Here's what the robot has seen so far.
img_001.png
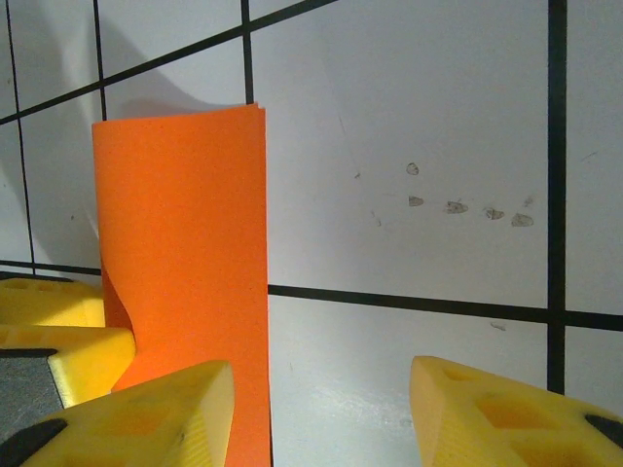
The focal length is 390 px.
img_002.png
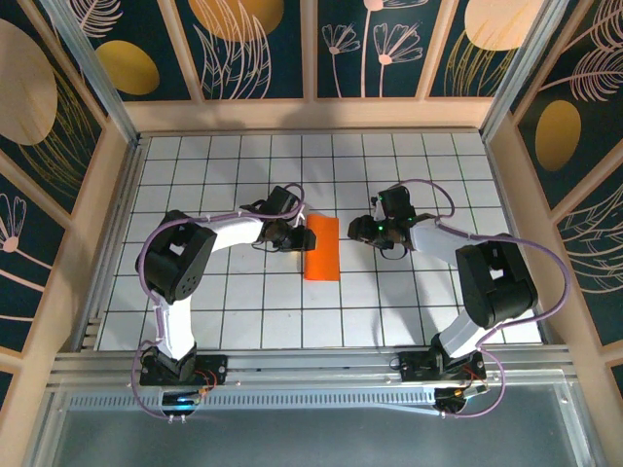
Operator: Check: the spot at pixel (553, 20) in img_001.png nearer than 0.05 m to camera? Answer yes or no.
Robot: No.
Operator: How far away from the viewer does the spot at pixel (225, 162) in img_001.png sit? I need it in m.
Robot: Approx. 0.154 m.
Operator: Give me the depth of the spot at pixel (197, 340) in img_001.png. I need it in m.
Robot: Approx. 0.170 m.
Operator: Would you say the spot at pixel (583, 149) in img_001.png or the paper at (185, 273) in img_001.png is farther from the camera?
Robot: The paper at (185, 273) in img_001.png.
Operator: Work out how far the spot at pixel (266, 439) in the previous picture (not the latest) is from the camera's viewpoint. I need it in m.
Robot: Approx. 0.158 m.
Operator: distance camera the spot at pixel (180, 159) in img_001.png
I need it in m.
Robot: Approx. 0.162 m.
